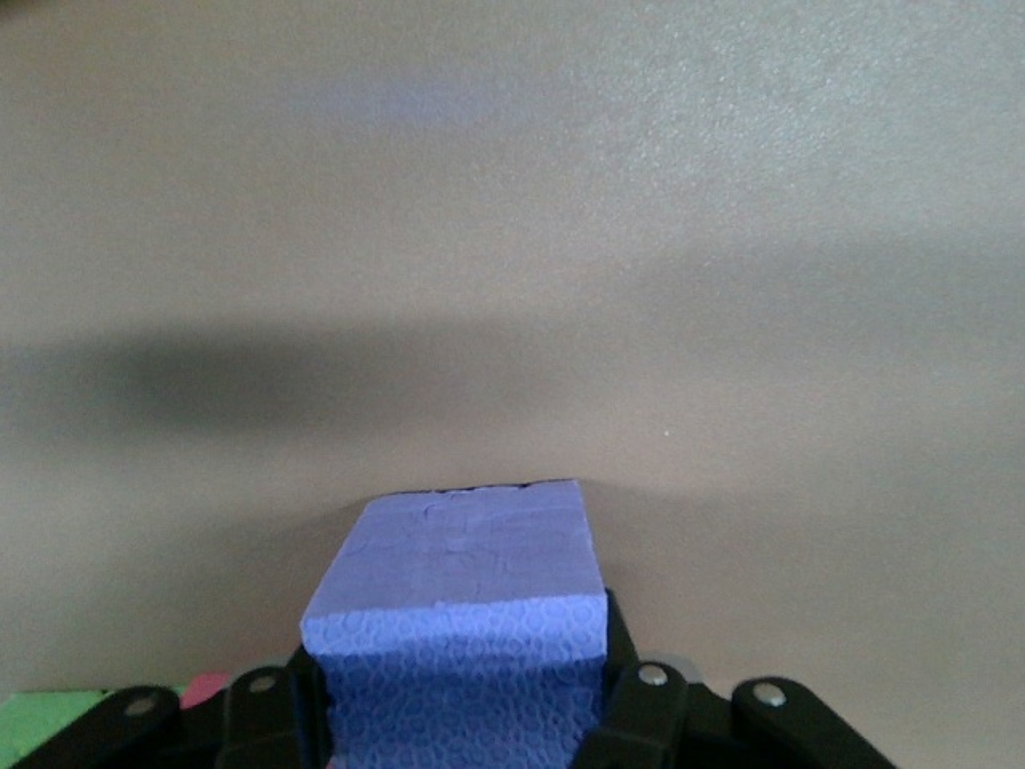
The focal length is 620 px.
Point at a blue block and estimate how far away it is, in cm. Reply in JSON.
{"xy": [457, 616], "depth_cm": 11.4}
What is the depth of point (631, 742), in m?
0.09
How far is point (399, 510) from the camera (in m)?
0.16
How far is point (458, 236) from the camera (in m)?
0.16
